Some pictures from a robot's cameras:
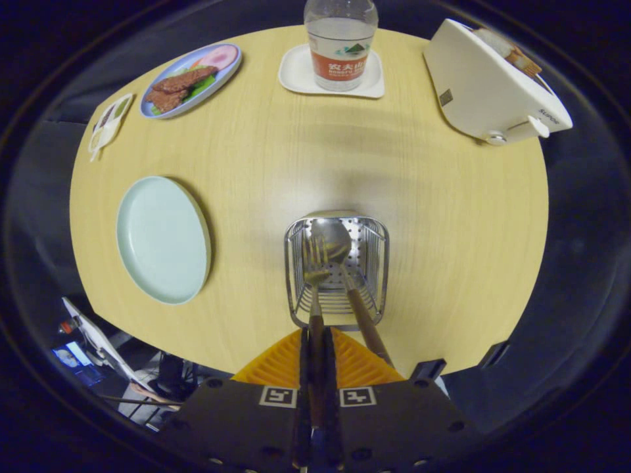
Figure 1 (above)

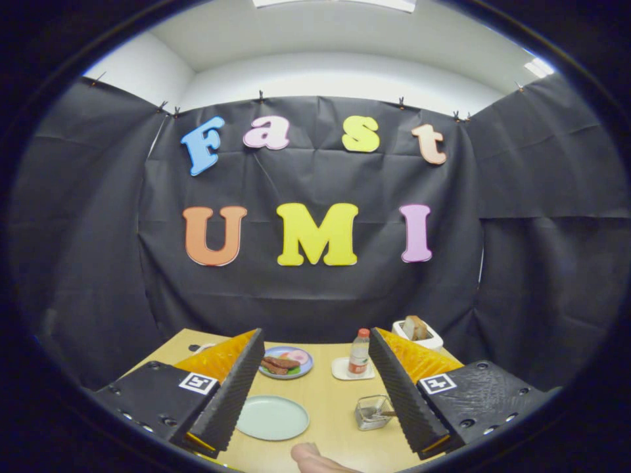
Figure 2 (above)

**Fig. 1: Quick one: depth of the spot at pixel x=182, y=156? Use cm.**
Its depth is about 24.1cm.

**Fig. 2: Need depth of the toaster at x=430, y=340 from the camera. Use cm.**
I'd say 46.7cm.

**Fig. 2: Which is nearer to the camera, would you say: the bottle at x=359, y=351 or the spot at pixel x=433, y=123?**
The bottle at x=359, y=351 is nearer the lens.

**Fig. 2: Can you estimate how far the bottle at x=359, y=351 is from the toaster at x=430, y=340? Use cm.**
Just about 21.1cm.

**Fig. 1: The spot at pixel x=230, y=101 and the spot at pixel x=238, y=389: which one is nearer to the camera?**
the spot at pixel x=238, y=389

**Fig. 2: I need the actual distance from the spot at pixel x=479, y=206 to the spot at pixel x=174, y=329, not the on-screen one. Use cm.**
About 179.3cm, straight-line.

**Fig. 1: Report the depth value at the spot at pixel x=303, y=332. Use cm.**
I'd say 12.4cm.

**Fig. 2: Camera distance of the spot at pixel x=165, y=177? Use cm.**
Close to 84.9cm.

